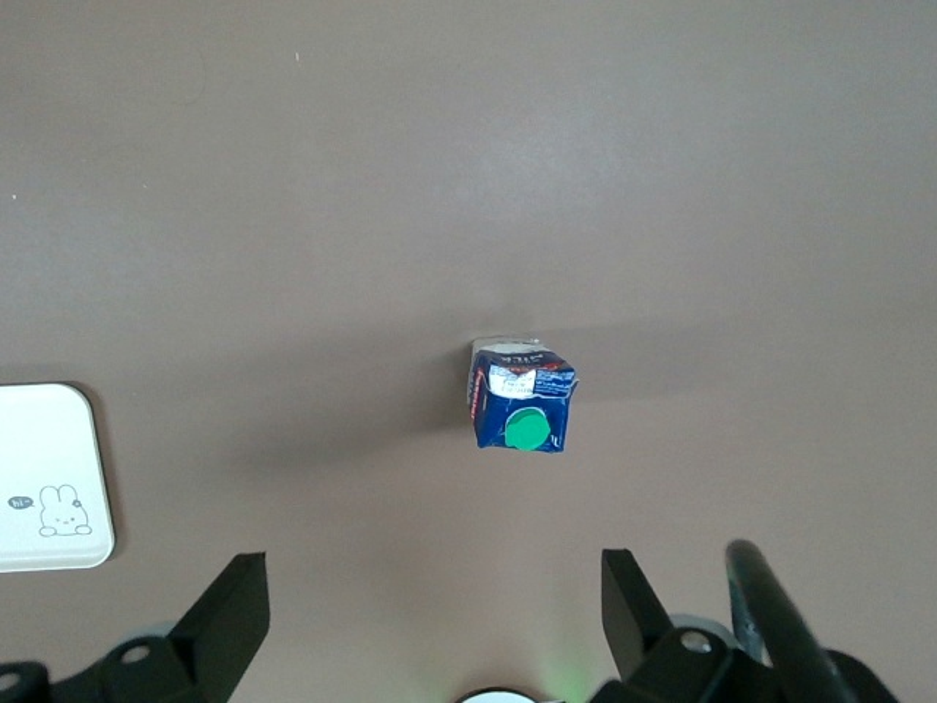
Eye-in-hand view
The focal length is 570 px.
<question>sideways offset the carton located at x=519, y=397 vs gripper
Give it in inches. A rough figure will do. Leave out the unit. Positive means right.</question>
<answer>+2</answer>
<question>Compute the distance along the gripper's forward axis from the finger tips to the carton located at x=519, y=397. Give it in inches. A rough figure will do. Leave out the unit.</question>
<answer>10</answer>
